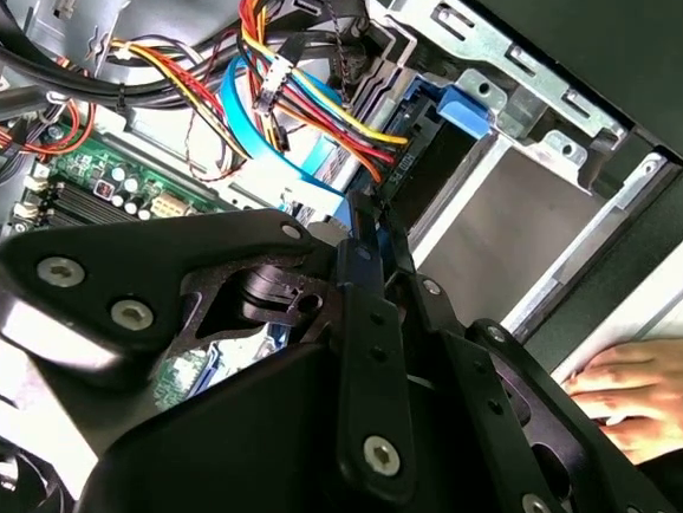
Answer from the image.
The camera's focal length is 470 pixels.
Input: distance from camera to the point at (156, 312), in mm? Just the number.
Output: 72
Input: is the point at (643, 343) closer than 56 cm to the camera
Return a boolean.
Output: True
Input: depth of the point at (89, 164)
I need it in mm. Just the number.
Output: 295
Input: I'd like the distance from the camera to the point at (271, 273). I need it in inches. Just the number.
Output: 4.3
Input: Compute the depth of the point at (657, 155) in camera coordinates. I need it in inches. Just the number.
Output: 5.9
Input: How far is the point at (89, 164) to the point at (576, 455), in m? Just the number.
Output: 0.306
